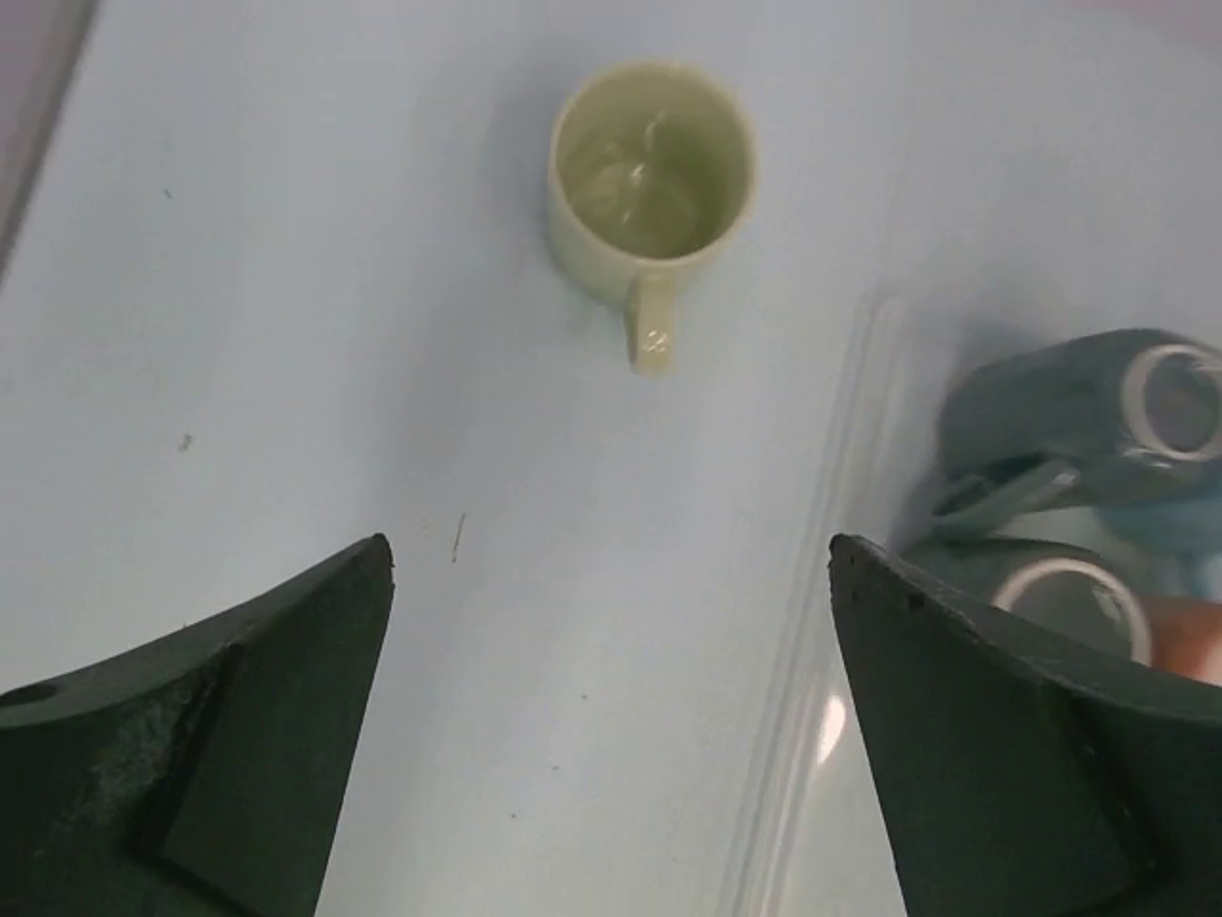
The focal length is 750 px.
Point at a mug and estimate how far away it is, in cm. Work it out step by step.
Pixel: (652, 161)
Endpoints: (589, 290), (698, 74)
Size in the image = √((698 - 589)² + (290 - 74)²) = 242 px
Real size ≈ 10.7 cm
Depth = focal length · real size / size in the image = 750 · 10.7 / 242 = 33.2 cm
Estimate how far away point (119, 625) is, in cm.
34.9
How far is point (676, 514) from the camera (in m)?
0.386
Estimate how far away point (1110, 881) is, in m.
0.068
